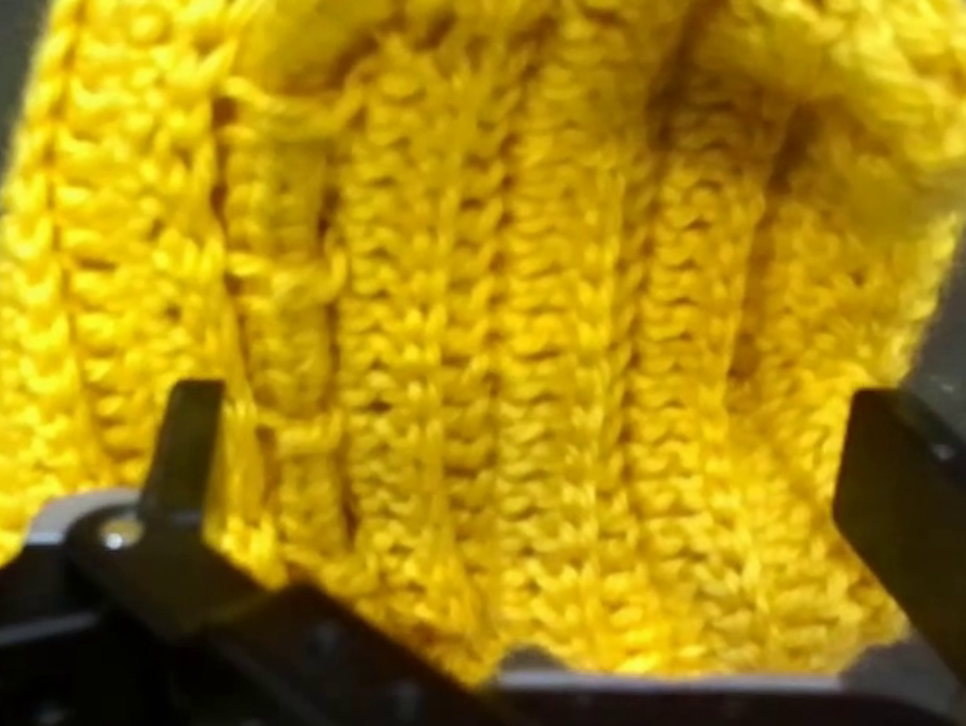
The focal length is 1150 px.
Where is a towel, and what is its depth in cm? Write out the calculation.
Location: (483, 213)
Endpoints: (24, 112), (932, 314)
Size in pixels = √((932 − 24)² + (314 − 112)²) = 930 px
True size ≈ 13.6 cm
Depth = focal length × true size / size in pixels = 1150 × 13.6 / 930 = 16.8 cm
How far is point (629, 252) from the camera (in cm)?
17.1
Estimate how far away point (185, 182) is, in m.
0.16
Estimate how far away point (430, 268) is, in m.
0.17
